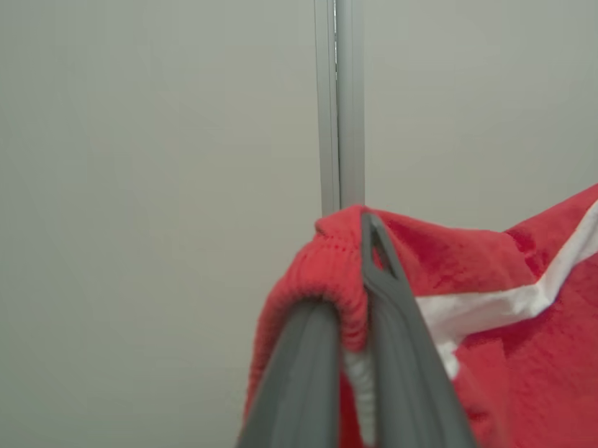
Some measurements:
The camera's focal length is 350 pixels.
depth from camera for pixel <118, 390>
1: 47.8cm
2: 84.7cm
1
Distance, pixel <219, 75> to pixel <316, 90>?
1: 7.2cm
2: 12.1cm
2
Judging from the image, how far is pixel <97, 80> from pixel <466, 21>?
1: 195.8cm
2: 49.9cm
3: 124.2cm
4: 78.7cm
2
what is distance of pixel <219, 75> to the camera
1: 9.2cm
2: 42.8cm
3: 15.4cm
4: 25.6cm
2
